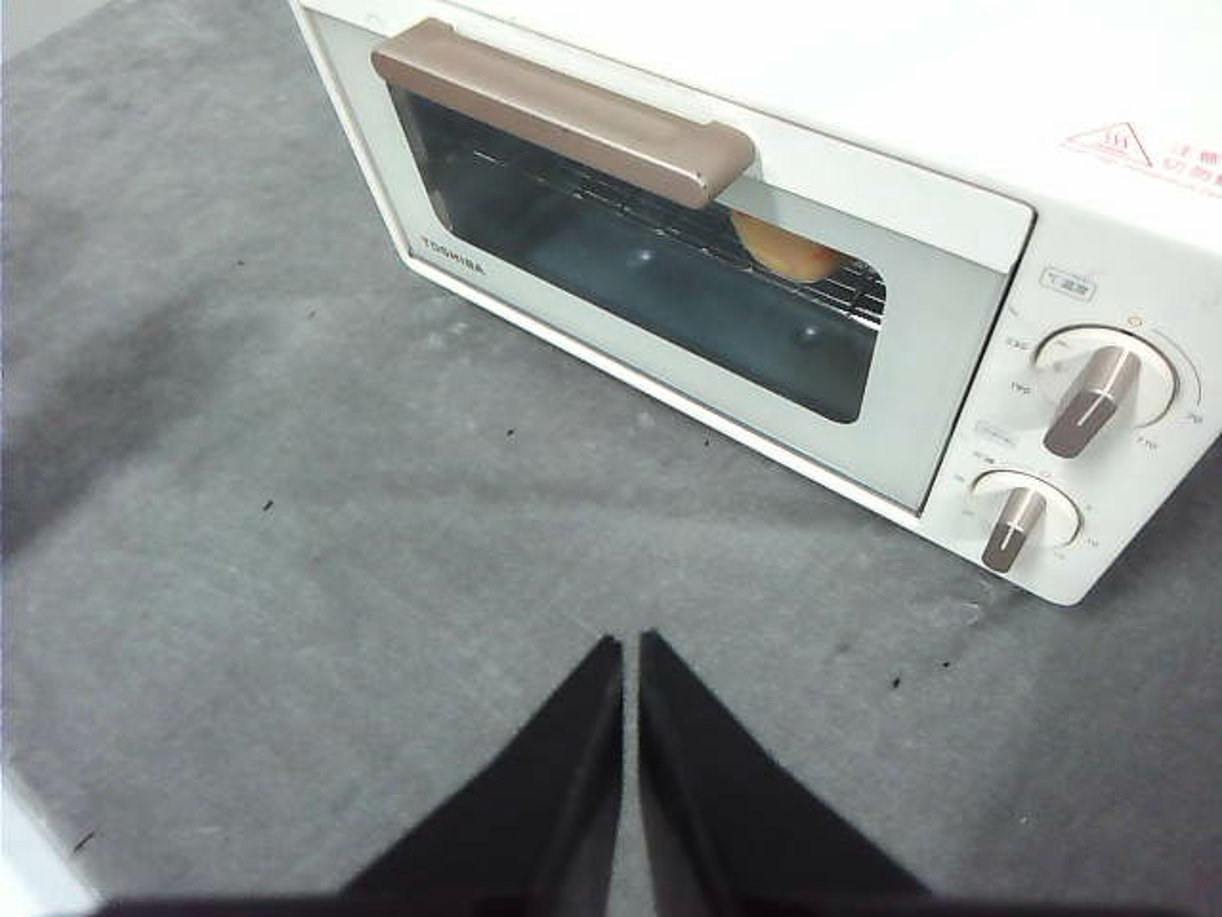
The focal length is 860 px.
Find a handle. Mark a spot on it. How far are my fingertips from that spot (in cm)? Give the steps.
Where the fingertips would meet: at (632, 662), depth ≈ 12.3 cm
Handle: at (684, 161), depth ≈ 24.4 cm
Forward = object depth − fingertip depth = 24.4 − 12.3 = 12.1 cm
Right of the fingertips ≈ 1.6 cm
Down from the fingertips ≈ -11.3 cm
Distance = √(forward² + right² + down²) = √(12.1² + 1.6² + (-11.3)²) = 16.6 cm
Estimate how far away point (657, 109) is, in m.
0.265
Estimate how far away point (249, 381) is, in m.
0.474
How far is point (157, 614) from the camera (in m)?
0.401
